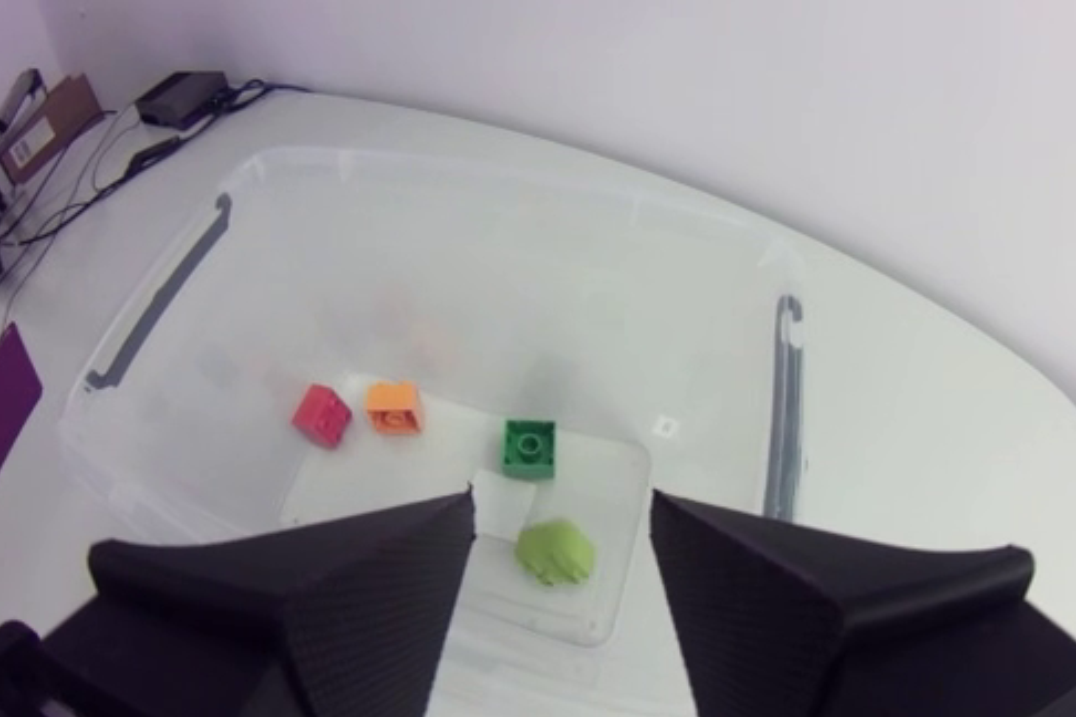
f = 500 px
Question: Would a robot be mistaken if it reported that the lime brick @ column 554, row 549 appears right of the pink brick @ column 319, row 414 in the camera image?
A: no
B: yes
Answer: A: no

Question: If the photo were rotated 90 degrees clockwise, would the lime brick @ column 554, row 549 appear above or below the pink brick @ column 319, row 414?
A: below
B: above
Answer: A: below

